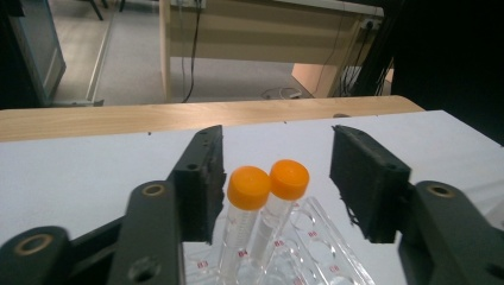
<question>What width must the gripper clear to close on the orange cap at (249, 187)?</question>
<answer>19 mm</answer>
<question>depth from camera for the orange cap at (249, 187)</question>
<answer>122 mm</answer>
